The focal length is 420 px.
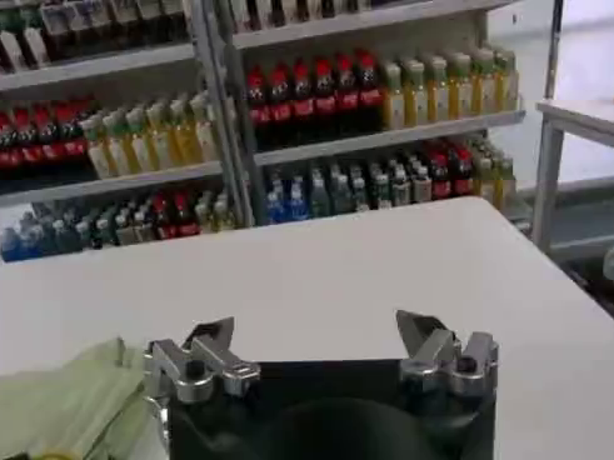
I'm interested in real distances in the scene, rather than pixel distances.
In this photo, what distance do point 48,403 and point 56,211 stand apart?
1.408 m

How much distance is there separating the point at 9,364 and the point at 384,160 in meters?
1.344

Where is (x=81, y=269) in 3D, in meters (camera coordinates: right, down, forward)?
(-0.355, 0.062, 0.648)

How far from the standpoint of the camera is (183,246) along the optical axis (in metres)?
0.671

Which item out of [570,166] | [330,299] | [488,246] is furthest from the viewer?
[570,166]

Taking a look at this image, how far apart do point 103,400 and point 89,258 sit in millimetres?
363

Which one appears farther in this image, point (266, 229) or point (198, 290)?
point (266, 229)

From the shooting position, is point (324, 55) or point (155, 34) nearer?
point (155, 34)

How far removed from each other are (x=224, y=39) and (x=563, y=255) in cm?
135.2

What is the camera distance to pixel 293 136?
1.381m

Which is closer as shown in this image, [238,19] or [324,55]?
[238,19]

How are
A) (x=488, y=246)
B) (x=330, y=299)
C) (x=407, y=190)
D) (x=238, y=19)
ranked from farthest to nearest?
(x=407, y=190) > (x=238, y=19) > (x=488, y=246) > (x=330, y=299)

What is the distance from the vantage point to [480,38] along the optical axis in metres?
1.570

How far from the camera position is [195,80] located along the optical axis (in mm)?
1523

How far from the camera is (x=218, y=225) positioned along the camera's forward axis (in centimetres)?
146.6

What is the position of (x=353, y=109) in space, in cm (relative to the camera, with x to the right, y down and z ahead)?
(14.8, -38.6, 133.7)

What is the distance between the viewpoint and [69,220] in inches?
58.53

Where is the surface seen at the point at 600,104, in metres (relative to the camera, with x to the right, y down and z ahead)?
(0.764, -0.326, 1.071)

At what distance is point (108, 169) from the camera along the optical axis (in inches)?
54.16

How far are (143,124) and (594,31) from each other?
1.937 meters

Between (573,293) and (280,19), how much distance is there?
45.38 inches

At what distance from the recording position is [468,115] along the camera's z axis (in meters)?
1.344

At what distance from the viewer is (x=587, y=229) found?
79.08 inches
